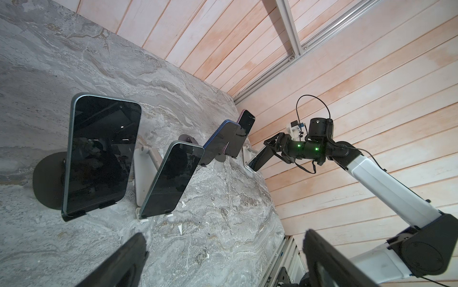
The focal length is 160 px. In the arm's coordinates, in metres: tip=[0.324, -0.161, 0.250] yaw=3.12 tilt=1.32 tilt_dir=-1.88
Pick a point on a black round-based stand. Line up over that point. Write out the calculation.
Black round-based stand: pixel (48, 179)
Going straight down, the gripper lands at: (90, 277)
Error right in the image ≈ -0.097 m
Error up in the image ≈ 0.095 m
Image right, in the arm's axes = (cos(yaw), sin(yaw)) = (cos(3.12), sin(3.12)) = (-1.000, 0.022)
Image up, in the arm's axes = (-sin(yaw), cos(yaw)) = (-0.022, -1.000)
Move = error right × image right + error up × image up = -0.097 × (-1.000, 0.022) + 0.095 × (-0.022, -1.000) = (0.095, -0.097) m
New position = tip + move = (0.324, -0.161) + (0.095, -0.097) = (0.419, -0.258) m
Distance to move = √(0.095² + (-0.097)²) = 0.136 m
Lined up before the move (within 0.02 m)? 0.136 ≥ 0.02, so no
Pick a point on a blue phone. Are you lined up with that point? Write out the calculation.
Blue phone: pixel (223, 135)
Going straight down, the gripper lands at: (90, 277)
Error right in the image ≈ 0.126 m
Error up in the image ≈ 0.261 m
Image right, in the arm's axes = (cos(yaw), sin(yaw)) = (cos(3.12), sin(3.12)) = (-1.000, 0.022)
Image up, in the arm's axes = (-sin(yaw), cos(yaw)) = (-0.022, -1.000)
Move = error right × image right + error up × image up = 0.126 × (-1.000, 0.022) + 0.261 × (-0.022, -1.000) = (-0.132, -0.258) m
New position = tip + move = (0.324, -0.161) + (-0.132, -0.258) = (0.192, -0.419) m
Distance to move = √((-0.132)² + (-0.258)²) = 0.290 m
Lined up (within 0.02 m)? 0.290 ≥ 0.02, so no
